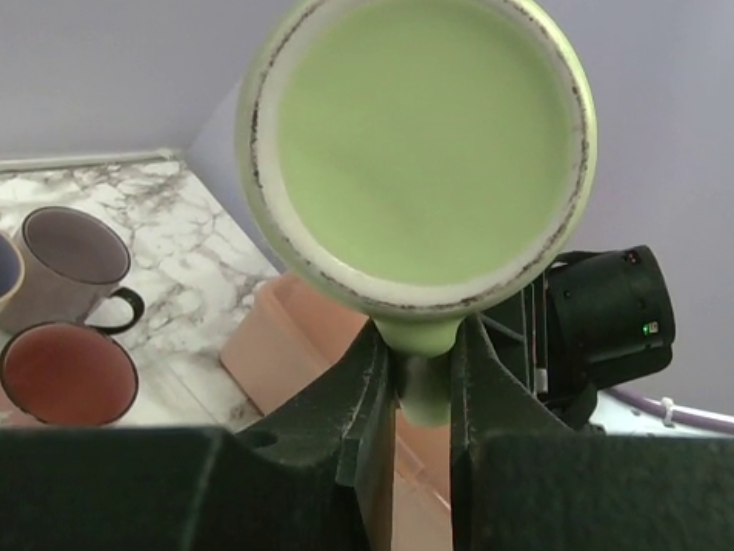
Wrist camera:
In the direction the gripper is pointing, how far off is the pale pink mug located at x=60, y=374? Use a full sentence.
The gripper's remaining advance to be level with the pale pink mug located at x=60, y=374 is 12.4 cm.
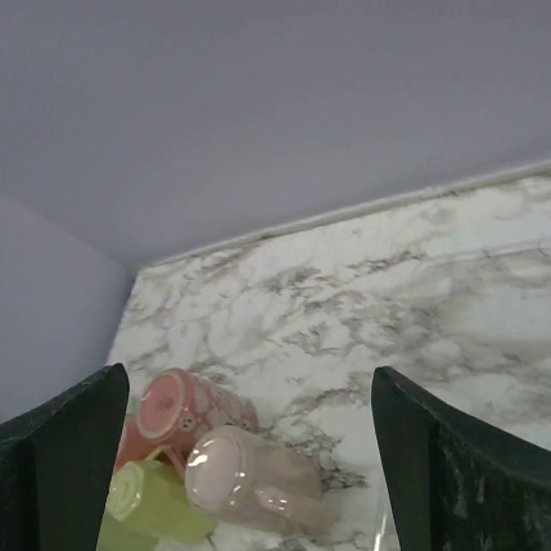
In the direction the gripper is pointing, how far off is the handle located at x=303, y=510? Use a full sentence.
The gripper's remaining advance to be level with the handle located at x=303, y=510 is 7.6 cm.
